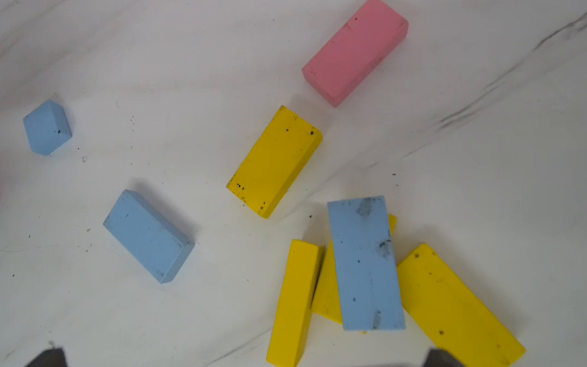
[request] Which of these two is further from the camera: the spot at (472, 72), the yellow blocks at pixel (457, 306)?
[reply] The spot at (472, 72)
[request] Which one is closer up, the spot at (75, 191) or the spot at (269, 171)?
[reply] The spot at (269, 171)
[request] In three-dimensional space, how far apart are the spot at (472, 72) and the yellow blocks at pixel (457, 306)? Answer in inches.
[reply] 4.9 inches
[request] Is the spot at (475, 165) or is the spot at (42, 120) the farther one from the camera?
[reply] The spot at (42, 120)
